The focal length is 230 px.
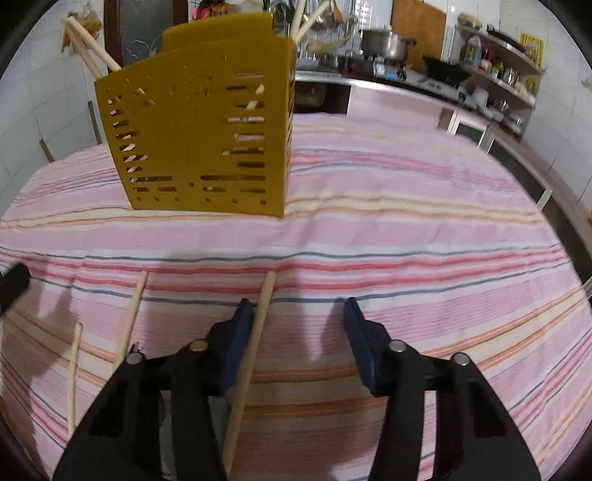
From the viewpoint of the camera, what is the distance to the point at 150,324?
11.2 centimetres

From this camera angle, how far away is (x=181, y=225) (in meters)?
0.165

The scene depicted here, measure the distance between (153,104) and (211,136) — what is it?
52 millimetres

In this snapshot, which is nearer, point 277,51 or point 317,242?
point 277,51

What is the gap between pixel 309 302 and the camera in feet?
0.423

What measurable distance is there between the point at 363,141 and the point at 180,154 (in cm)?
21.9

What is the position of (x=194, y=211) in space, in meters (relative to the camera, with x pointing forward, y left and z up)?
(0.178, 0.086, 0.026)

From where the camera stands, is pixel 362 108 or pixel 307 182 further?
pixel 362 108

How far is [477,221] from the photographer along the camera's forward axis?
185 millimetres

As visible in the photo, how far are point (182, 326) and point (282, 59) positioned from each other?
0.531ft

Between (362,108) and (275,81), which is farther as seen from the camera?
(362,108)

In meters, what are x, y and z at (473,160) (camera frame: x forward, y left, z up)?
(0.282, -0.301, 0.142)

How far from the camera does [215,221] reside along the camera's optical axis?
0.170 metres

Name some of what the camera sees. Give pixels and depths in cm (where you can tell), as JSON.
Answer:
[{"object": "pot", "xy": [385, 43]}, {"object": "pink striped cloth", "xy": [407, 229], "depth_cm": 16.9}, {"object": "wooden stick", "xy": [252, 355], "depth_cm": 10.7}]

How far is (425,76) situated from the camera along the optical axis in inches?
29.55

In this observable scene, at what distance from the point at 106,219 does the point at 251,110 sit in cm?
17.7

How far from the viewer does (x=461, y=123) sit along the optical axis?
2.809 feet

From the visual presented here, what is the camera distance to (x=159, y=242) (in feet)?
0.503
